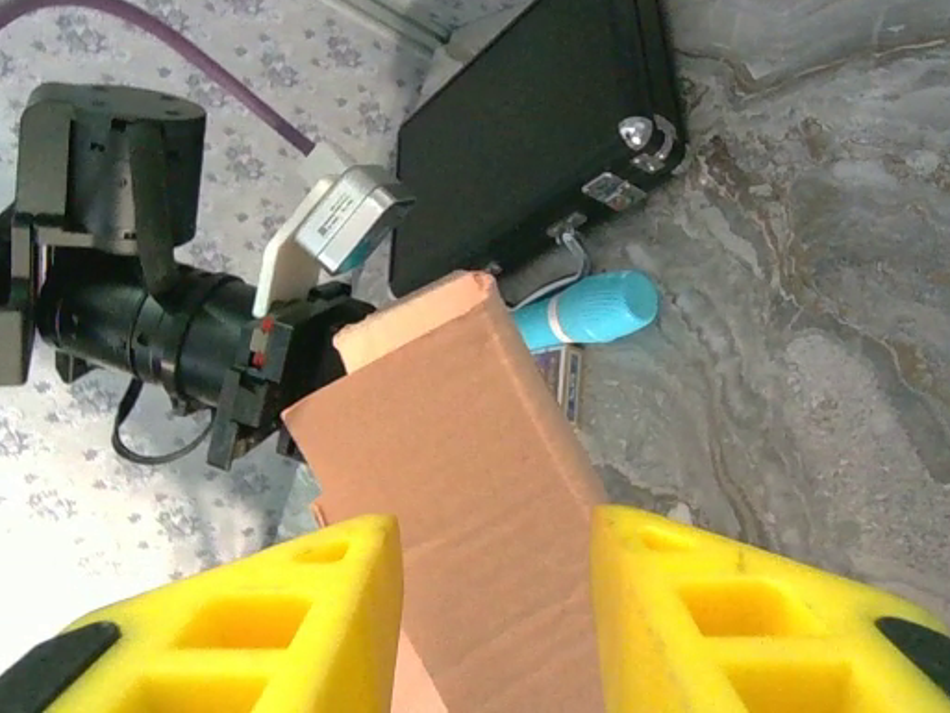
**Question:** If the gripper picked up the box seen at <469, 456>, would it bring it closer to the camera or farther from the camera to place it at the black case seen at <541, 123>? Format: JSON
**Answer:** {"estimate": "farther"}

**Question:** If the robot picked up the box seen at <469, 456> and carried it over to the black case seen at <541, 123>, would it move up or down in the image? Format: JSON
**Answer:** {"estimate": "up"}

